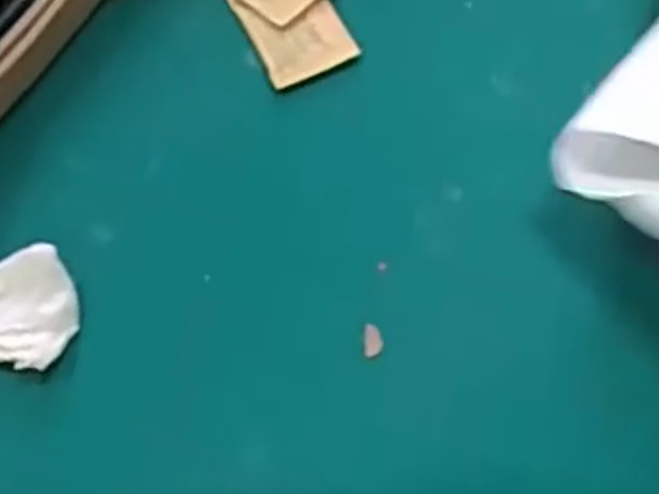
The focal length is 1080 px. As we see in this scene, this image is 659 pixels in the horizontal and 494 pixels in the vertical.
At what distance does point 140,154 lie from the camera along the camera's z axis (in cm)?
39.1

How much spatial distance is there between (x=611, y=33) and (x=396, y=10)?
0.082m

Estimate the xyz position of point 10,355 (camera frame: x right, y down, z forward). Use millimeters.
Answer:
(-105, 36, 352)

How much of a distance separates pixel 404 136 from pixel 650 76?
8.7 cm

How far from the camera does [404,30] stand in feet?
1.351

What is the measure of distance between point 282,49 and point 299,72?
12mm

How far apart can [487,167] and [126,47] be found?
0.144 meters

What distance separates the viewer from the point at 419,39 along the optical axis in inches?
16.18

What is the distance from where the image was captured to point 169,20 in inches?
16.25

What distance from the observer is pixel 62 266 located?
36.4cm

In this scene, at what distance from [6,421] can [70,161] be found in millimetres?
96

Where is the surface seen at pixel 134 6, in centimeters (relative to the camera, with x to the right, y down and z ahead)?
(-7.6, -9.3, 41.5)

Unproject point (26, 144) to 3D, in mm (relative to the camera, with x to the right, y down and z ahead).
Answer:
(-111, -38, 390)

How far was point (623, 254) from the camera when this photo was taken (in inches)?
15.10

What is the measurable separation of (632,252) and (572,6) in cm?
10.2

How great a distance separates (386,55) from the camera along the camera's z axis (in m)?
0.407

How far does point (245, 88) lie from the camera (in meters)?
0.401

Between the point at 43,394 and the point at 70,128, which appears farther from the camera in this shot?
the point at 70,128

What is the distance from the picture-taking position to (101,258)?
37.4 cm

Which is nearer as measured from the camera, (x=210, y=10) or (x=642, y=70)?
(x=642, y=70)

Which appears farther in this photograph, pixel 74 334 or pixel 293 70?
pixel 293 70
